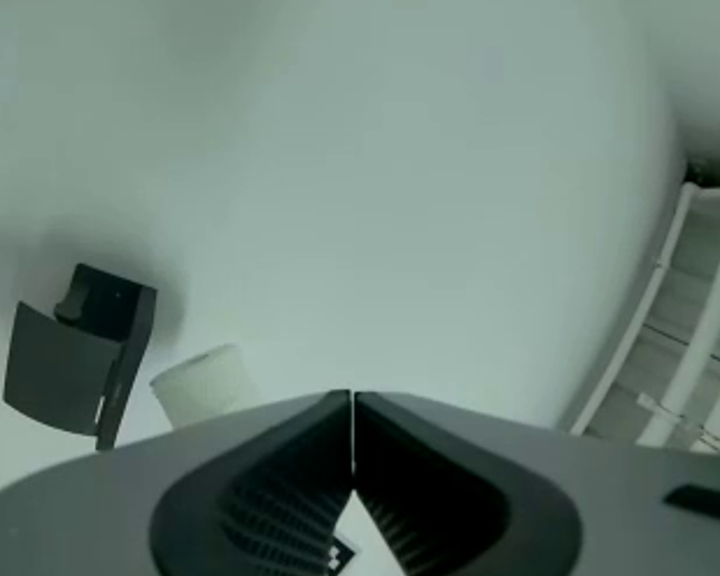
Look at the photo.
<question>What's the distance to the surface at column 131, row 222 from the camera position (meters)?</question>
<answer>about 0.347 meters</answer>
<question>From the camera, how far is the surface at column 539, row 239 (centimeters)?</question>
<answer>about 70.4 centimeters</answer>
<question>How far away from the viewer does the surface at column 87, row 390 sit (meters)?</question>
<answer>about 0.307 meters</answer>
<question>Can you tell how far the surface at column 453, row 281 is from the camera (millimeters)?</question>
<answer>about 620 millimeters</answer>
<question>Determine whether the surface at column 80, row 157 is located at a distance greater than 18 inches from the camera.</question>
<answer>nope</answer>
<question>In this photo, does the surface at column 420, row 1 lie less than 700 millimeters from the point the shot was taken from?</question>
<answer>yep</answer>
